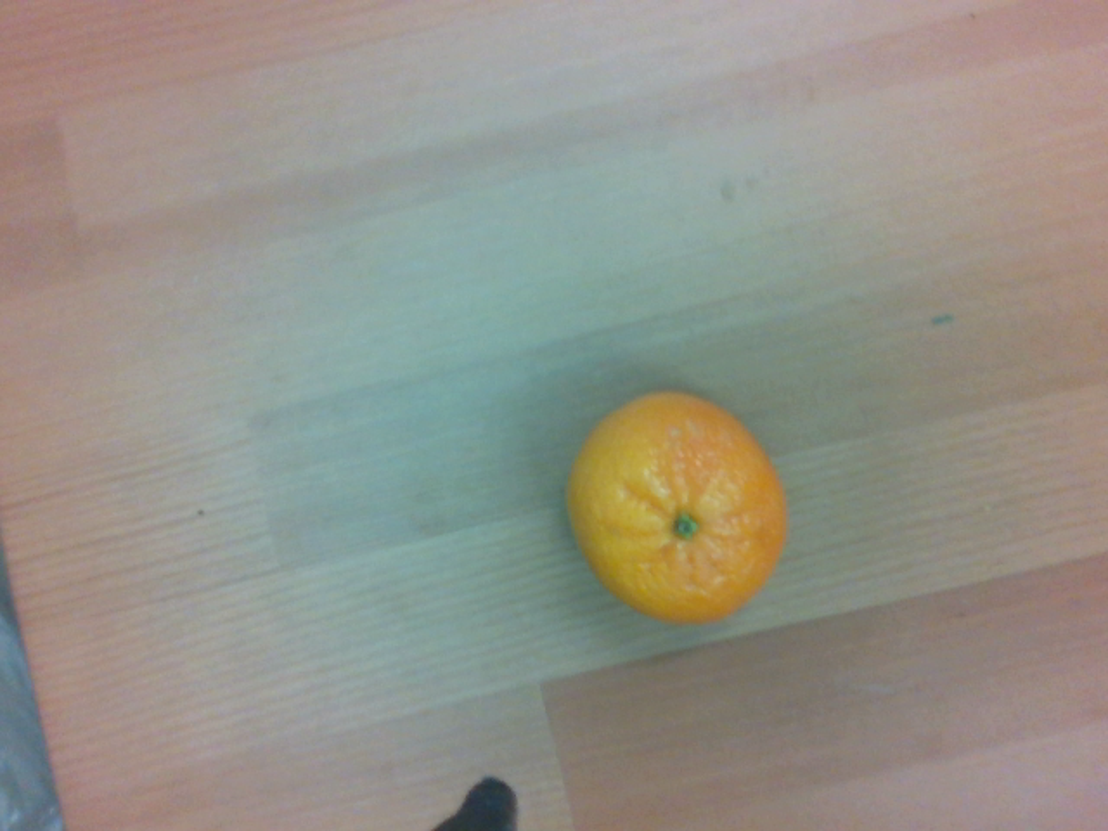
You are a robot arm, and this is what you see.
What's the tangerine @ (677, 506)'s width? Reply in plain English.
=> The tangerine @ (677, 506) is approximately 0.049 m in width.
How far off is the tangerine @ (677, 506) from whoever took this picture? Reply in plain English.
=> In camera coordinates, the tangerine @ (677, 506) has a depth of 0.218 m.
